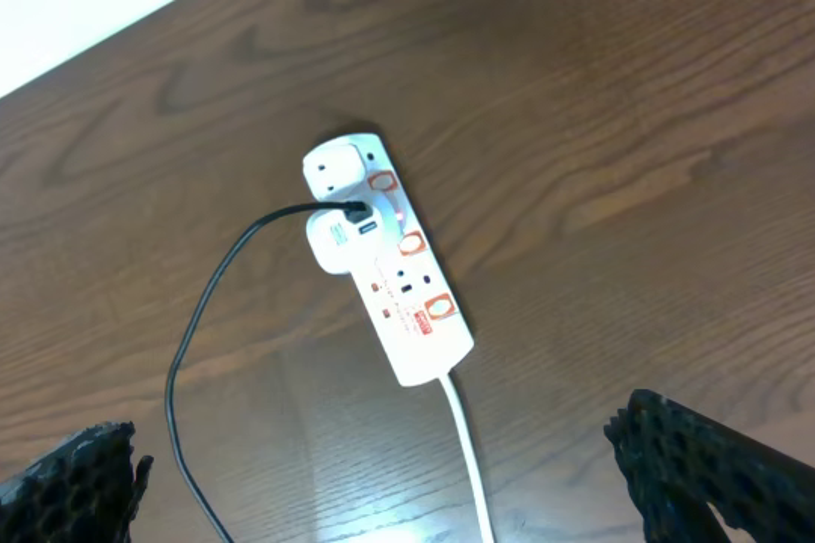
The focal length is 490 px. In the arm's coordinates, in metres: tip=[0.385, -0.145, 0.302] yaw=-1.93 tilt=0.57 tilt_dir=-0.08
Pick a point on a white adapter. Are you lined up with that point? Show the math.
White adapter: at (369, 243)
Going straight down, the gripper lands at: (424, 358)
Gap right in the image ≈ -0.038 m
Gap up in the image ≈ 0.085 m
Image right, in the arm's axes = (cos(yaw), sin(yaw)) = (cos(-1.93), sin(-1.93)) = (-0.352, -0.936)
Image up, in the arm's axes = (-sin(yaw), cos(yaw)) = (0.936, -0.352)
Move = gap right × image right + gap up × image up = -0.038 × (-0.352, -0.936) + 0.085 × (0.936, -0.352) = (0.093, 0.006) m
New position = tip + move = (0.385, -0.145) + (0.093, 0.006) = (0.478, -0.139) m
Distance to move = √(0.093² + 0.006²) = 0.093 m
Lined up (within 0.02 m)? 0.093 ≥ 0.02, so no
